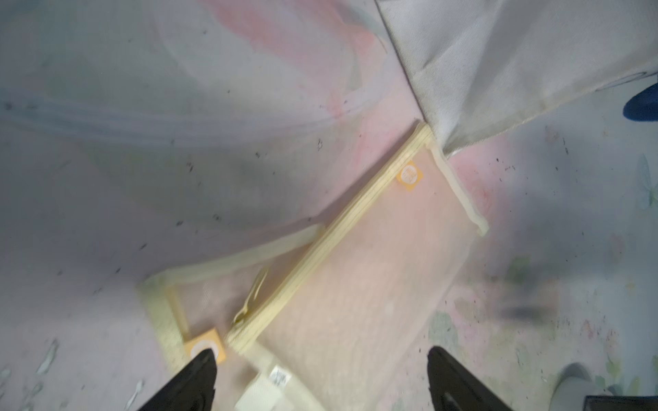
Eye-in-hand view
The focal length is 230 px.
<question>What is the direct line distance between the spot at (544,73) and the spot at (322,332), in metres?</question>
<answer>Around 0.219 metres.</answer>
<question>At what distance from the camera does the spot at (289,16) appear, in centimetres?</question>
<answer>Around 17.2 centimetres.</answer>
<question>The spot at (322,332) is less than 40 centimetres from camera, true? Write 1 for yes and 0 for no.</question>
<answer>1</answer>
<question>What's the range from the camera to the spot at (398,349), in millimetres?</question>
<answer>Around 194 millimetres.</answer>
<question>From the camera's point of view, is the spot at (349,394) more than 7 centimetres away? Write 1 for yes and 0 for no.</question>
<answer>1</answer>
